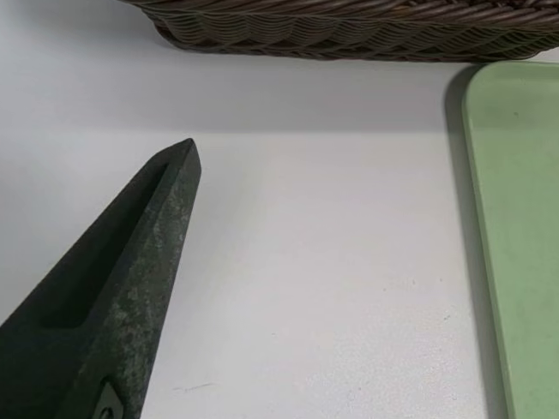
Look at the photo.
Seen from the camera, pixel 264,194 lies at a depth of 29.8 cm.
In camera coordinates, pixel 429,222 has a depth of 29.9 cm.
Pixel 320,386 is farther from the camera than pixel 444,2 by 4.7 cm.
The camera is separated from pixel 40,117 by 30.4 cm.
Seen from the camera, pixel 2,15 lies at a depth of 32.0 cm.
Pixel 255,308 sits 28.0 cm from the camera.
Pixel 320,386 lies at a distance from pixel 429,222 of about 10.4 cm.
Taking depth into account, pixel 40,117 and pixel 255,308 are 14.9 cm apart.
